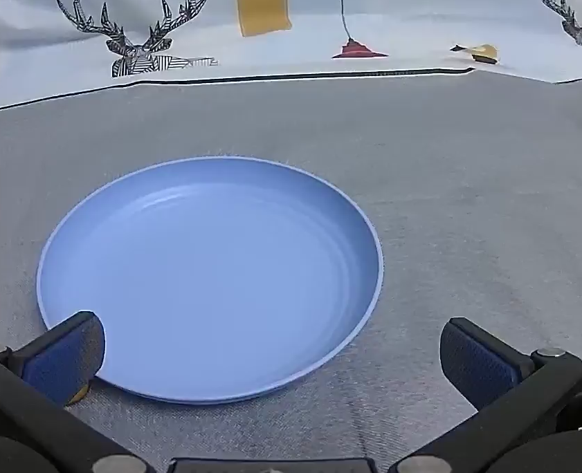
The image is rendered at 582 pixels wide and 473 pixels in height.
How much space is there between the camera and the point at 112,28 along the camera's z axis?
1.810 ft

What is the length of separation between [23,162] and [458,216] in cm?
35.1

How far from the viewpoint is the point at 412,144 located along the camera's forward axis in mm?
420

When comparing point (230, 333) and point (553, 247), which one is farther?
point (553, 247)

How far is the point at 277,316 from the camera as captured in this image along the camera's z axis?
0.28m

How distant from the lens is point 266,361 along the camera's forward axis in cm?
26.1

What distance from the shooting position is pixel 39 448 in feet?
0.20

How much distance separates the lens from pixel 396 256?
0.32 meters

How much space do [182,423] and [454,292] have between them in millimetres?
172

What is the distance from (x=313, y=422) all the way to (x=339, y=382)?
0.03 m

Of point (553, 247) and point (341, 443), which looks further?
point (553, 247)

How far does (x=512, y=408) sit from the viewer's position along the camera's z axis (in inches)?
2.87

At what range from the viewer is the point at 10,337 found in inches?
10.48

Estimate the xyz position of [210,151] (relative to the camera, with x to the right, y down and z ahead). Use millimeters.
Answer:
(-66, -69, 413)

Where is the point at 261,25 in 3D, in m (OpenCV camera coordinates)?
(-0.034, -0.251, 0.582)

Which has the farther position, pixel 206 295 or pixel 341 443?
pixel 206 295

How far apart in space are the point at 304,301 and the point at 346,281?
2.8 cm

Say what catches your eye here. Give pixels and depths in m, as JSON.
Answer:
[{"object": "plate", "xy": [208, 279], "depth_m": 0.305}]
